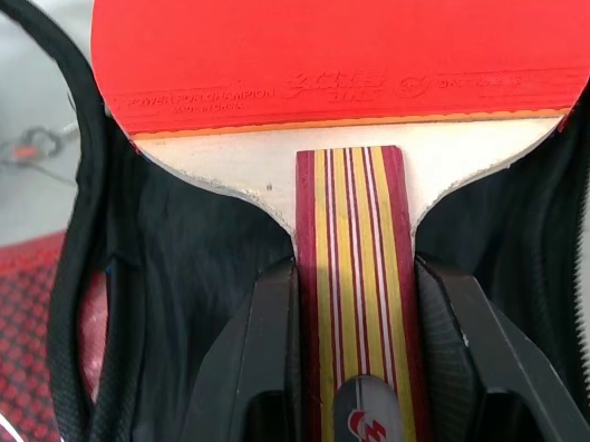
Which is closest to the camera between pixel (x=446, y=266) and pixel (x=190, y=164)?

Looks like pixel (x=446, y=266).

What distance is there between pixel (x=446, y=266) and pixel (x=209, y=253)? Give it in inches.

3.1 in

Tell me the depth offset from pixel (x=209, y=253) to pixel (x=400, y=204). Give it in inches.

Something like -1.6 in.

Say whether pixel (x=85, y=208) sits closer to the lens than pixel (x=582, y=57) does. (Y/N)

N

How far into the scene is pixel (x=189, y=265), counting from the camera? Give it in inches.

5.4 in, roughly.

